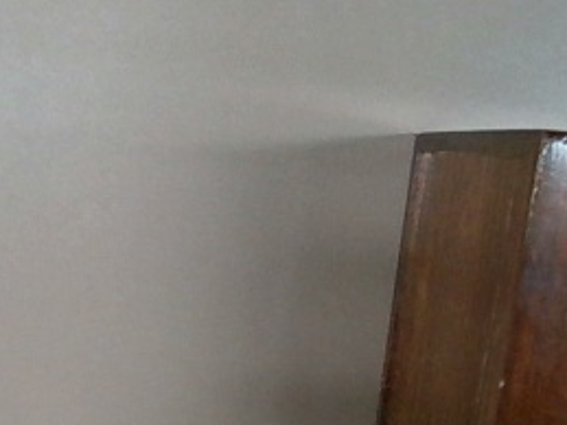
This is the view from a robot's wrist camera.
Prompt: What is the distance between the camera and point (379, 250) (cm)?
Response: about 60.3 cm

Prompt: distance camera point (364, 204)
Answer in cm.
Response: about 59.9 cm

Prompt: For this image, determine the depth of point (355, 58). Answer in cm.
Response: about 59.1 cm

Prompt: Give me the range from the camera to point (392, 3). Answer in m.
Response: about 0.591 m

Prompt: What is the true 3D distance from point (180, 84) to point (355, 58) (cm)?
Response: about 11.7 cm

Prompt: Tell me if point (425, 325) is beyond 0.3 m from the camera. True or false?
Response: true

